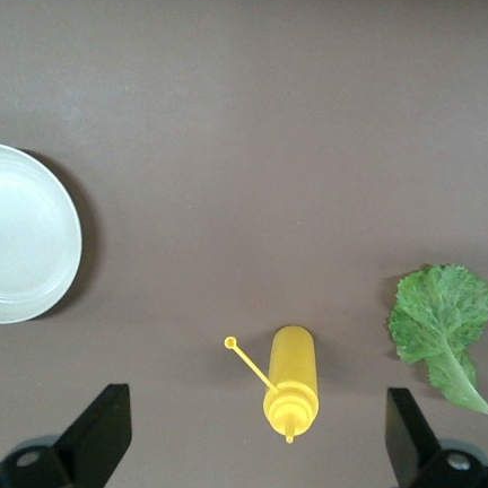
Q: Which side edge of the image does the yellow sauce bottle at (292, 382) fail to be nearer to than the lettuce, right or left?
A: Right
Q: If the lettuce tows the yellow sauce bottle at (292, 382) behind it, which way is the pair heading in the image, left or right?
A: Right
